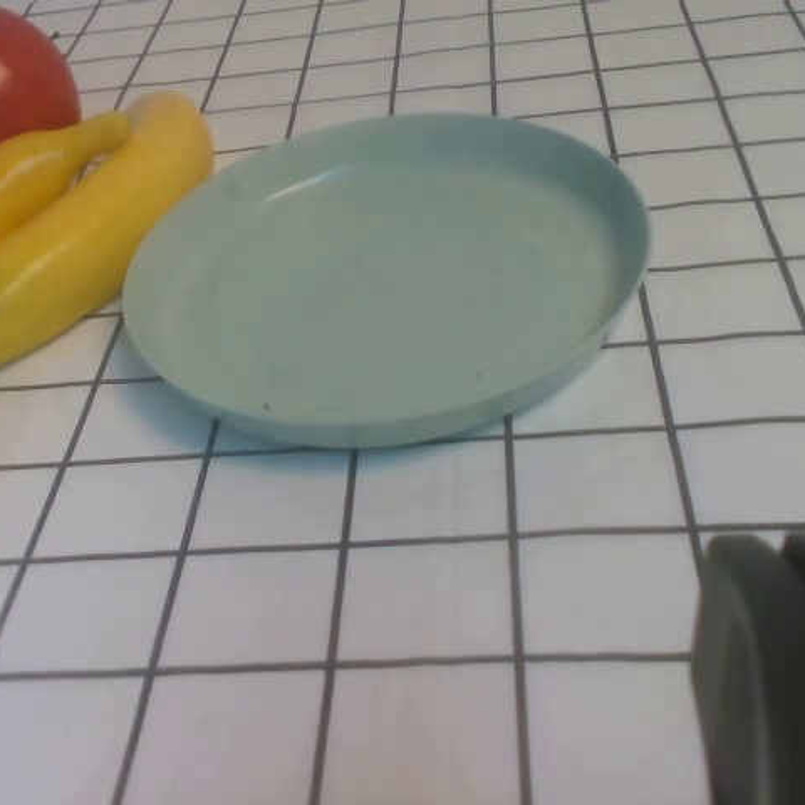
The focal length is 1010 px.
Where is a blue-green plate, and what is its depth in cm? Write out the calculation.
Location: (388, 269)
Opposite edges: (126, 325), (650, 238)
Size in pixels = sqrt((650 - 126)^2 + (325 - 238)^2) = 531 px
Real size: about 18.4 cm
Distance from the camera = focal length * real size / size in pixels = 1010 * 18.4 / 531 = 35.0 cm
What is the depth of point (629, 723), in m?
0.24
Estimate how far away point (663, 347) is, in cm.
33.4
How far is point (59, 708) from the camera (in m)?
0.26
